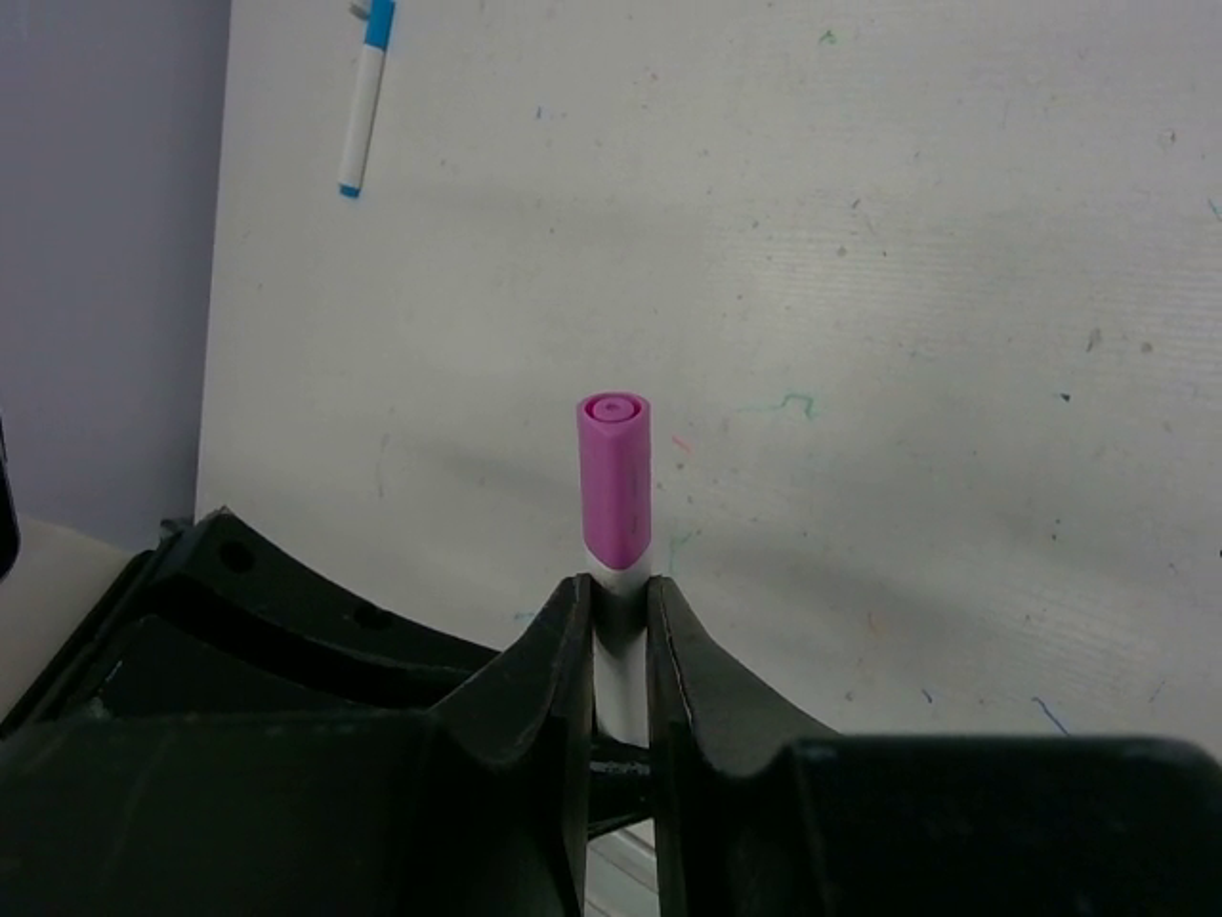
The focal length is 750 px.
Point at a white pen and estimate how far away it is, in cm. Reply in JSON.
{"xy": [354, 157], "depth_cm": 48.0}
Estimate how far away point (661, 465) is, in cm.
35.4
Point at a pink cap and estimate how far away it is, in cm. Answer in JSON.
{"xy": [613, 419], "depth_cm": 11.9}
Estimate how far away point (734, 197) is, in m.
0.326
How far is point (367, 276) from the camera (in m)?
0.486
